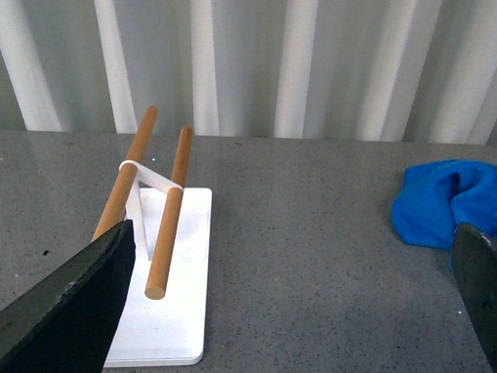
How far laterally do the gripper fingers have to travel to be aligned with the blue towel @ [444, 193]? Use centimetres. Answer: Right by 21.0cm
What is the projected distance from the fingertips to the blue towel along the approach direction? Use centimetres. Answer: ~28.6cm
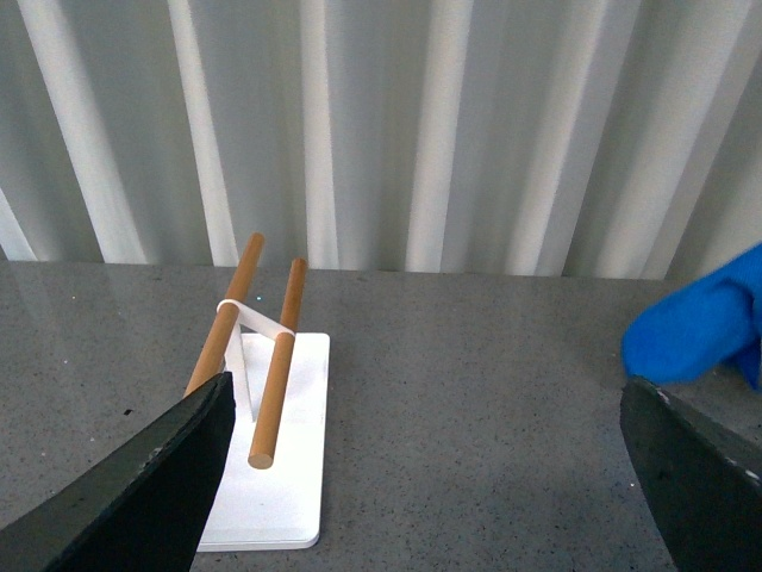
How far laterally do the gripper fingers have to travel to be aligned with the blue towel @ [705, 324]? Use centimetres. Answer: Right by 29.5cm
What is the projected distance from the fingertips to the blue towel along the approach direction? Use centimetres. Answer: ~28.8cm
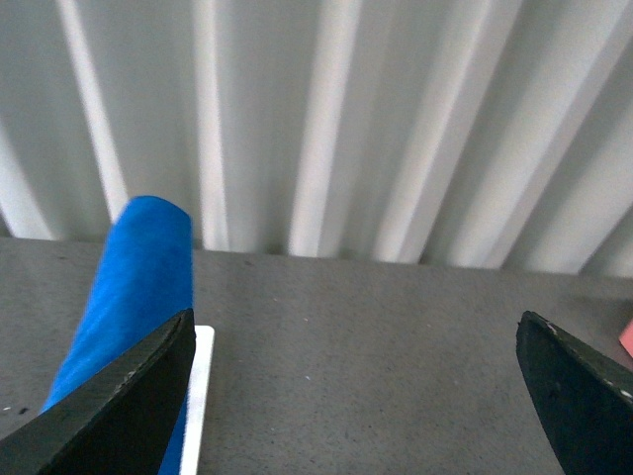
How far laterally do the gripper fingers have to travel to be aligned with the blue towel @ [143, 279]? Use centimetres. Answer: Left by 15.8cm
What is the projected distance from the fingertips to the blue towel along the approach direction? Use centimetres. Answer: ~20.3cm
